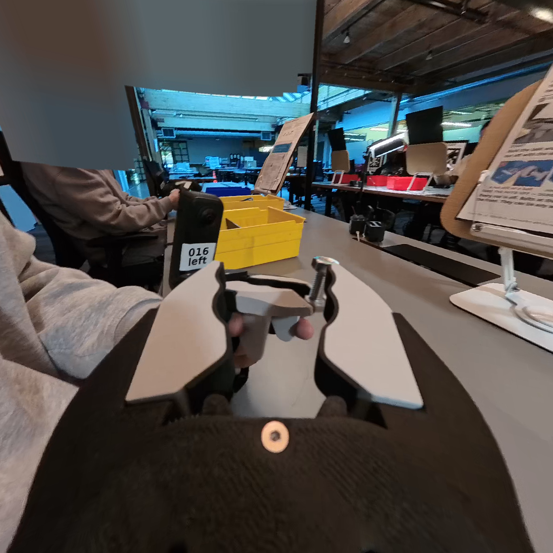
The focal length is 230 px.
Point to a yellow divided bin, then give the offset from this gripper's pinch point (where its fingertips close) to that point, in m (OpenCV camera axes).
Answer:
(260, 236), offset (-0.037, -0.085, 0.391)

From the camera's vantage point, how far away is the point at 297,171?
4435 mm

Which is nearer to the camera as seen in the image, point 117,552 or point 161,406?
point 117,552

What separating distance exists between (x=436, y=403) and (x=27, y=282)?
39.7 centimetres

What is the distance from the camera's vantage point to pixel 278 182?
4.076 feet

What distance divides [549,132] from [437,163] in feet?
5.84

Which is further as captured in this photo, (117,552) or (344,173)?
(344,173)

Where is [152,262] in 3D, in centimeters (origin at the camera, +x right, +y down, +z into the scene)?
(-56.2, -6.3, 104.9)

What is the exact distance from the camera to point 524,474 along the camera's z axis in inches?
7.38

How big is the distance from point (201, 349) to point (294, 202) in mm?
5051

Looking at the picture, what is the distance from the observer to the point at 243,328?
18.8 cm

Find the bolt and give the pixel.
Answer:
(318, 285)

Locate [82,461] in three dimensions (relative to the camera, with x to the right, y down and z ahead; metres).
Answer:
(-0.041, 0.039, 0.049)

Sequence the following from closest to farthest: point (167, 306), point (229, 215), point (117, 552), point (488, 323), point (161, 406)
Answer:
point (117, 552) → point (161, 406) → point (167, 306) → point (488, 323) → point (229, 215)

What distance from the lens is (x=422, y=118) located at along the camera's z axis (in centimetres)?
165.3

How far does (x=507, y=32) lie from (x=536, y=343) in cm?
756.1

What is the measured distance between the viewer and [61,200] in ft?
2.59

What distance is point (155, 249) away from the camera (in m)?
1.05

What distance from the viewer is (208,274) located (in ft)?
0.37
